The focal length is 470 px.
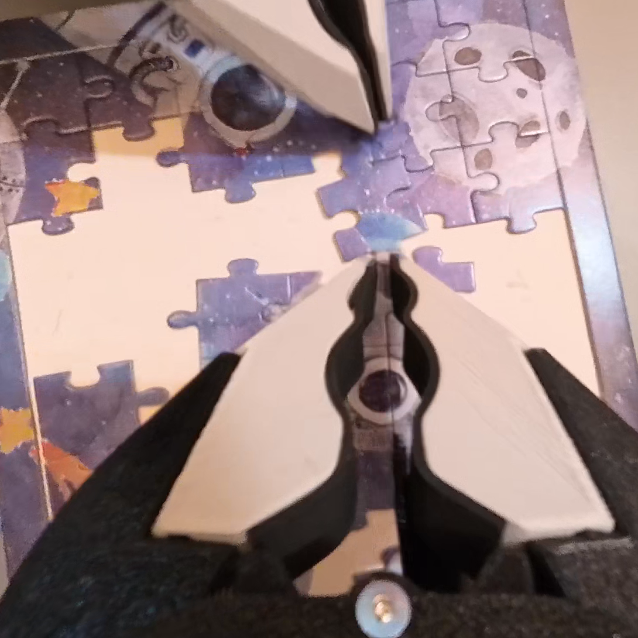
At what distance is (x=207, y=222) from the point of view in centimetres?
16.8

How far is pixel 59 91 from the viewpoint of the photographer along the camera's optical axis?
17.5 centimetres

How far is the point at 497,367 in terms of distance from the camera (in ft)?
0.28

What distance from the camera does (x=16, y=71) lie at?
178 millimetres

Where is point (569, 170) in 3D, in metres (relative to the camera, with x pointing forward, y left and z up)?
(0.152, -0.089, 0.052)

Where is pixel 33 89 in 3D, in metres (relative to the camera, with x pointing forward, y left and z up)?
(0.177, 0.094, 0.079)

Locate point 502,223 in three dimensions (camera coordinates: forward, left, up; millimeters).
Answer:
(155, -65, 33)

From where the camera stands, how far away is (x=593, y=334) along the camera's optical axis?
0.488 ft

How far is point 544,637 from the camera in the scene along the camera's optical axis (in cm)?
4.7

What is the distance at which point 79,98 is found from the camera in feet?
0.57

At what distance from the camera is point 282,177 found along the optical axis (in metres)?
0.17

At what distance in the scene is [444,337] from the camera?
0.316ft
